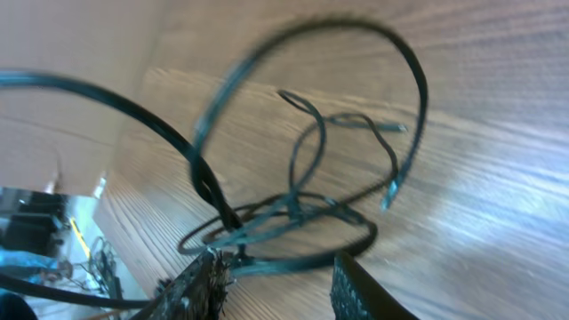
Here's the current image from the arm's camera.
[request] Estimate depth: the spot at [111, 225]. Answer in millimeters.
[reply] Estimated at 681mm.
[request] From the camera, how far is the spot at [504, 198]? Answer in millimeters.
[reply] About 245mm from the camera.
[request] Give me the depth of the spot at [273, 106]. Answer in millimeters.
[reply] Close to 441mm.
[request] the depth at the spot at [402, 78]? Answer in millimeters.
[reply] Roughly 325mm.
